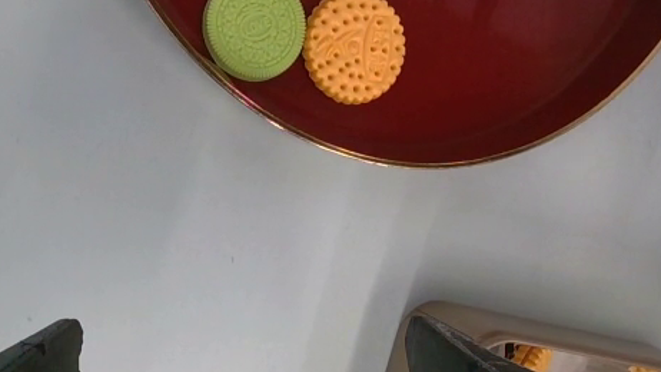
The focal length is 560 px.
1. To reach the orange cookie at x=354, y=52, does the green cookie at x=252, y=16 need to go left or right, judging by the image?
Right
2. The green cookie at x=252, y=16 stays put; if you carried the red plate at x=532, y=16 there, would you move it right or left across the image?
Left
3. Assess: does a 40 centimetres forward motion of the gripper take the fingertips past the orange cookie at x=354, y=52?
Yes
